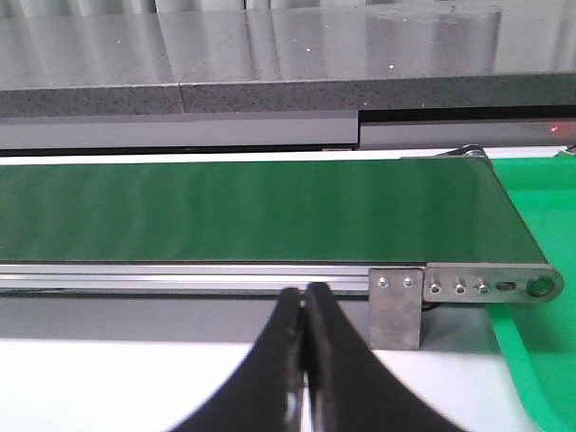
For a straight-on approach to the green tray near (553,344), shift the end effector 16 centimeters right and 13 centimeters down.
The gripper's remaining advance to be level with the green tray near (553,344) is 16 centimeters.
